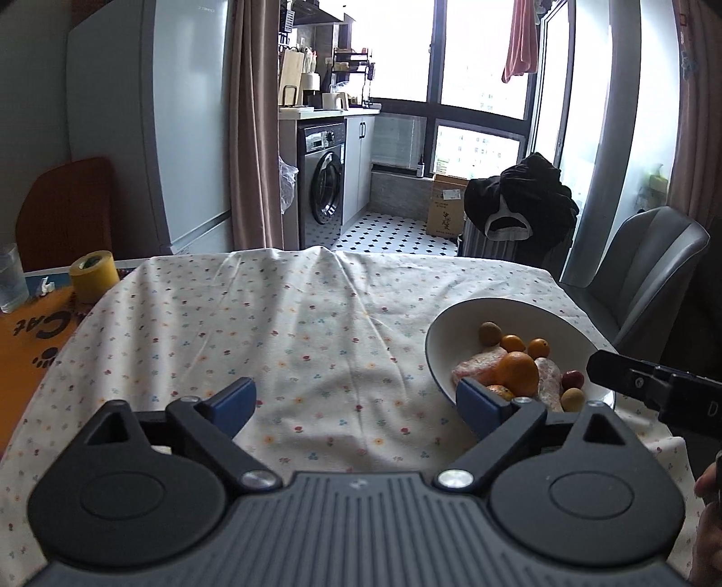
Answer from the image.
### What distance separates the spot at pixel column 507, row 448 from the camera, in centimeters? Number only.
6.8

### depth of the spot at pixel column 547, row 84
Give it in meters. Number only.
1.752

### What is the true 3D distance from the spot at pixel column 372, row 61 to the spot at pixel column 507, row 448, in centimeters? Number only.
292.8

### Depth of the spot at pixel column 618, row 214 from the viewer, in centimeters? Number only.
97.3

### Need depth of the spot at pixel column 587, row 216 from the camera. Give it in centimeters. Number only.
106.4

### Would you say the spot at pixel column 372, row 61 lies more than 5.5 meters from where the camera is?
no

